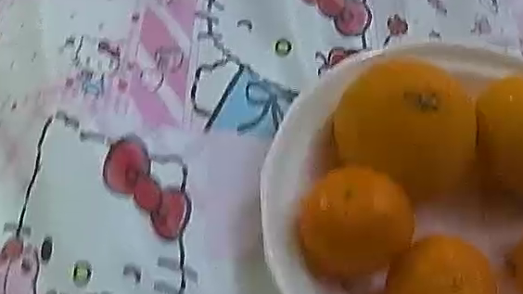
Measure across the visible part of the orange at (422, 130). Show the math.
True span ~ 6.0 cm
Opposite edges: (345, 91), (473, 157)
Span in pixels = sqrt((473 - 345)**2 + (157 - 91)**2) = 144 px
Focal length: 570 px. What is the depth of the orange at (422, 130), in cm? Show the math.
Distance = focal length * true span / span in pixels = 570 * 6.0 / 144 = 23.8 cm
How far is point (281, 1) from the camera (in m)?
0.30
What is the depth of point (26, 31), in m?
0.25
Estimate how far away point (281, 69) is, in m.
0.28
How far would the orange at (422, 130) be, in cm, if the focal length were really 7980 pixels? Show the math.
Distance = focal length * true span / span in pixels = 7980 * 6.0 / 144 = 332.5 cm
